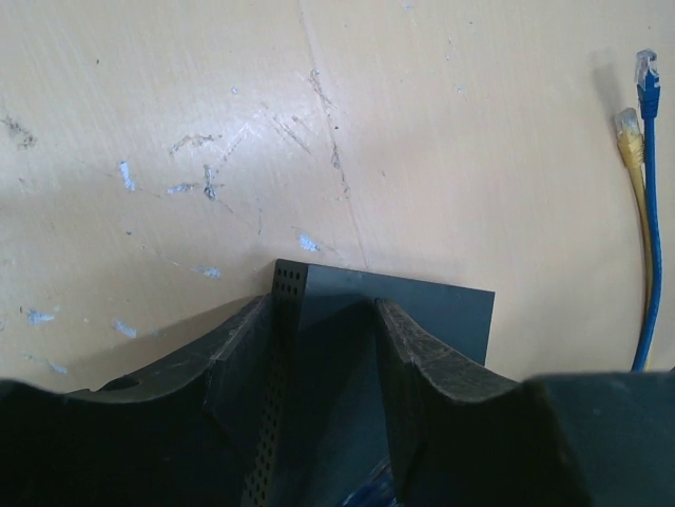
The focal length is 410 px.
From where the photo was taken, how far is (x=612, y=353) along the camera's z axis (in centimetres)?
30.7

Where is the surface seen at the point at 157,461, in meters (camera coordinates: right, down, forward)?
(-0.027, 0.030, 0.060)

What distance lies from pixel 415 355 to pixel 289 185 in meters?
0.088

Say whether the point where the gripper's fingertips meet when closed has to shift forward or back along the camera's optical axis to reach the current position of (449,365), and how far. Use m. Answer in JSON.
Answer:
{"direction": "back", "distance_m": 0.066}

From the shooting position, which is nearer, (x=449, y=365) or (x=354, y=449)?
(x=449, y=365)

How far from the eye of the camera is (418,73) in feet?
0.608

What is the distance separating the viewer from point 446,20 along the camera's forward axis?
0.633ft

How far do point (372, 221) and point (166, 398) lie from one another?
5.02 inches

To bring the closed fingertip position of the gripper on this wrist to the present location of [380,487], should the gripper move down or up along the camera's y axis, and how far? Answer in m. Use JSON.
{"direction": "down", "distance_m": 0.074}

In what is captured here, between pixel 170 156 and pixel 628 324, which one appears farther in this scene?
pixel 628 324

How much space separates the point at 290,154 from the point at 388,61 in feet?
0.210

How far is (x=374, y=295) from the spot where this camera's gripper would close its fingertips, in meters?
0.019

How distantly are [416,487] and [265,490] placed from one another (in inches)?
2.92

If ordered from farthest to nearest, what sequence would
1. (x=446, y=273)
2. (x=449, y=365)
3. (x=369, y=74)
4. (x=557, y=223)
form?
(x=557, y=223), (x=446, y=273), (x=369, y=74), (x=449, y=365)

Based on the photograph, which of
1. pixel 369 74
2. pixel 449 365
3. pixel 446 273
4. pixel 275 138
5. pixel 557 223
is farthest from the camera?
pixel 557 223

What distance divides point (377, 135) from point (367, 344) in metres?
0.087

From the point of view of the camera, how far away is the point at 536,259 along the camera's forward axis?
24.5 centimetres

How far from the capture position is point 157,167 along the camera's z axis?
5.12 inches

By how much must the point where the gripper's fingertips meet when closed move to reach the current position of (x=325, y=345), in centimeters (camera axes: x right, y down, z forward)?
(0.1, 1.3, -0.7)

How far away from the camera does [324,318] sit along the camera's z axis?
14.2 centimetres

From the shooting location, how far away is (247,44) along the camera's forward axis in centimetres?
14.3

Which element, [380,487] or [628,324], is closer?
[380,487]

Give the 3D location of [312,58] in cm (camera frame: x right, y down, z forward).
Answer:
(-1.1, -7.7, 15.7)

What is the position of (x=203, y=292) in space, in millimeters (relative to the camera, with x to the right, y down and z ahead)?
(-47, 11, 141)

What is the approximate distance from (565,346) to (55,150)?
291mm

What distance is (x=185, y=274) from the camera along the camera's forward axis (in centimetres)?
13.7

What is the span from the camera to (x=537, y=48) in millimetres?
232
